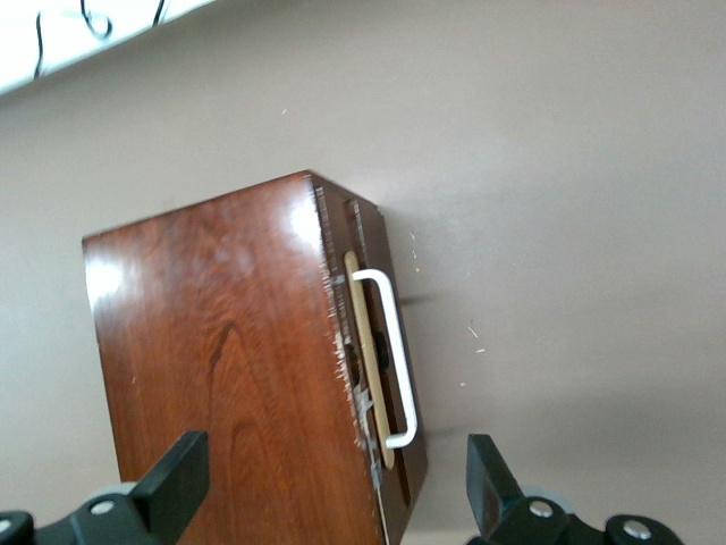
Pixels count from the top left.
Give me the side offset to the white handle, measured from the fingertips. A rough figure will do. Write numbers in words.
right by four centimetres

How far forward, along the gripper's axis, is the white handle from the tips of the jaws? A rough figure will do. Write numbers in words.
twenty-three centimetres

